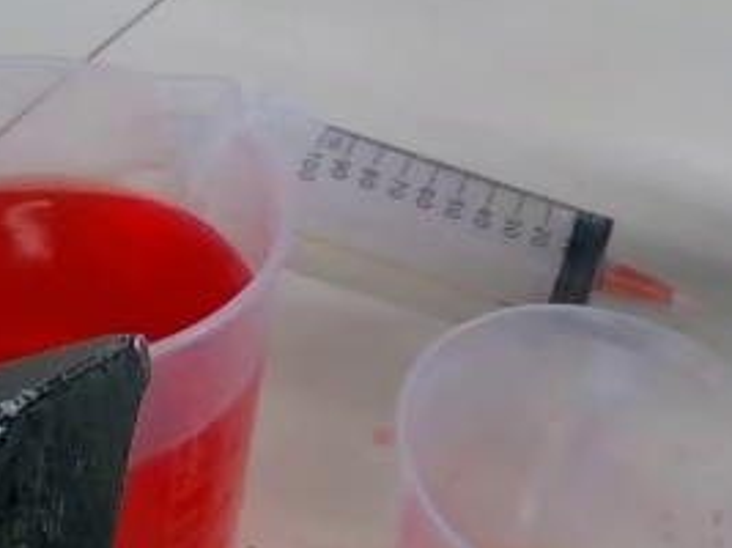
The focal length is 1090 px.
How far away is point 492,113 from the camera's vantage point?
442mm

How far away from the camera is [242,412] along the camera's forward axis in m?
0.204

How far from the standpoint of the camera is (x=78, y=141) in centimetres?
22.6

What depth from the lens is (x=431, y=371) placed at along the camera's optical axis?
0.210 meters

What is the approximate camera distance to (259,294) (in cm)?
18.4

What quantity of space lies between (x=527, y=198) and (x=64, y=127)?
0.532 feet

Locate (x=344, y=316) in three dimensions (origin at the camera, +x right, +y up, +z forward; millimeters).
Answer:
(-6, -13, 330)

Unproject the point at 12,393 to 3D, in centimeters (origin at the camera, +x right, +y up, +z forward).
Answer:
(-2.5, -0.9, 7.9)

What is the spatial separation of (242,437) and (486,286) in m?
0.142

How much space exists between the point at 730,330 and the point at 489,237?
0.093m

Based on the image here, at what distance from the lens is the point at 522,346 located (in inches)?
8.59

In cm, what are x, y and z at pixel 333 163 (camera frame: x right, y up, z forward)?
(-1.0, 3.5, 34.9)

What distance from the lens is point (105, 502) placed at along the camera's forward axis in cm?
9.0

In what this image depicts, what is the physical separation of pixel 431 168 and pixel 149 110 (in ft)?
0.458

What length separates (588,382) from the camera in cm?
22.1

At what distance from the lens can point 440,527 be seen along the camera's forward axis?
174 millimetres

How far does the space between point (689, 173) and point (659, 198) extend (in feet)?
0.093
